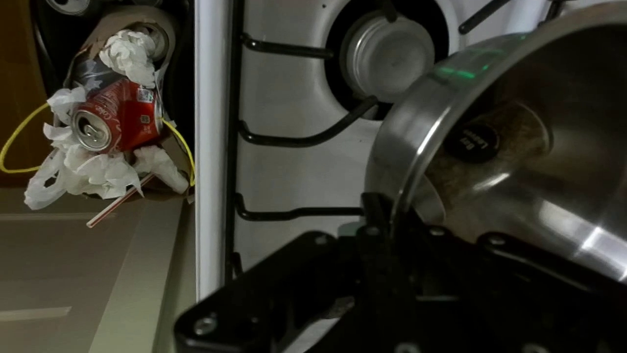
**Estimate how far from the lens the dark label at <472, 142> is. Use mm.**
204mm

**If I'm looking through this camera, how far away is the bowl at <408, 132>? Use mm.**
140mm

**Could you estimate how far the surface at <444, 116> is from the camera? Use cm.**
12.5cm

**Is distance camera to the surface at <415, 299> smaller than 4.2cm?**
nope

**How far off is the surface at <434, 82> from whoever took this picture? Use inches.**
5.7in

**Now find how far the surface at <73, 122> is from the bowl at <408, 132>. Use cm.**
45.6cm

